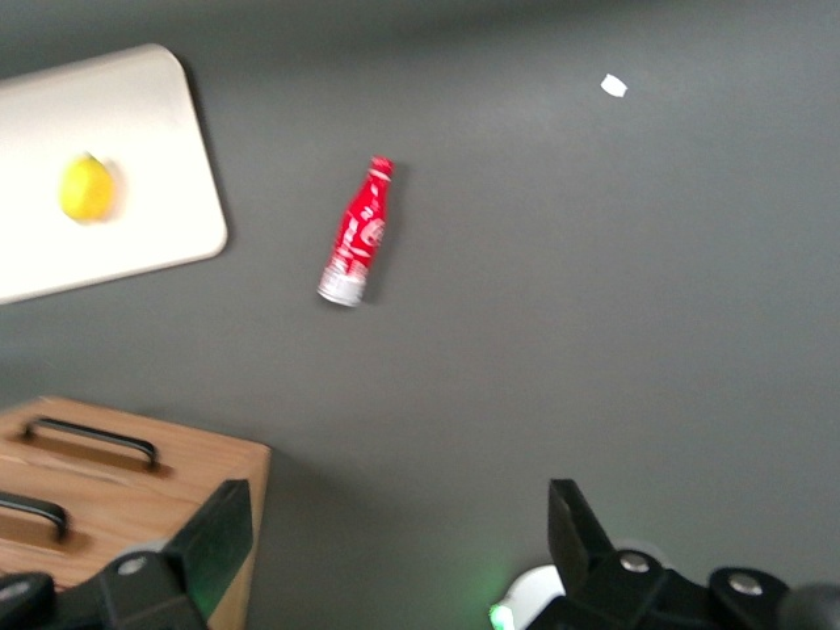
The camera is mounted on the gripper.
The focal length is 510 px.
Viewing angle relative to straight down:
9 degrees
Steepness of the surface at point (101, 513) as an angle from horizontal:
87 degrees
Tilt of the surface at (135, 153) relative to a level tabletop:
0 degrees
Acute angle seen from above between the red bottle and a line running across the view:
70 degrees
